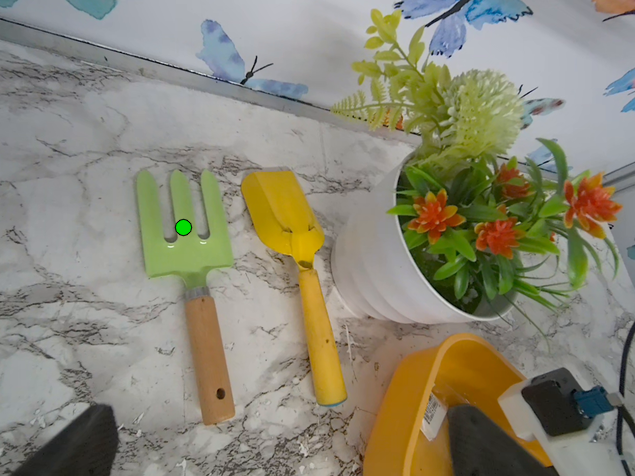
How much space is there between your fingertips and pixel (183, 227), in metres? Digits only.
0.216

